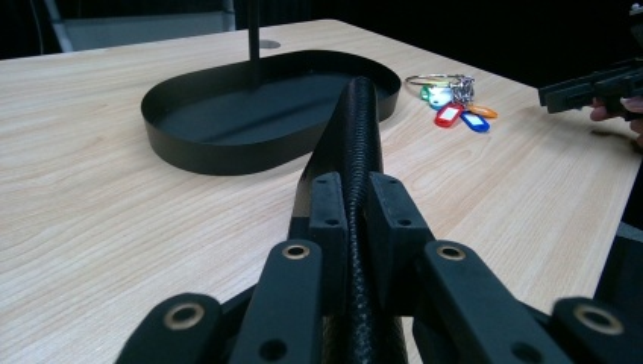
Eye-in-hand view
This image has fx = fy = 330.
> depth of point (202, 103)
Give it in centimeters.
35.8 cm.
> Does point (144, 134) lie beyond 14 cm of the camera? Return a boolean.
True
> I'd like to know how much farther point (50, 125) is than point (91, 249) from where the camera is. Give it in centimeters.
9.8 cm.
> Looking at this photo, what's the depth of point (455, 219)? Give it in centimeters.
25.9 cm.
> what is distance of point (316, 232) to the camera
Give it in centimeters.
7.9 cm.
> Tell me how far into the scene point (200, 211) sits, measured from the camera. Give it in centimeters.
23.5 cm.
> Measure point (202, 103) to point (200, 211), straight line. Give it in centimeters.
16.8 cm.
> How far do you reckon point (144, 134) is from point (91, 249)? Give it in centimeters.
13.5 cm.
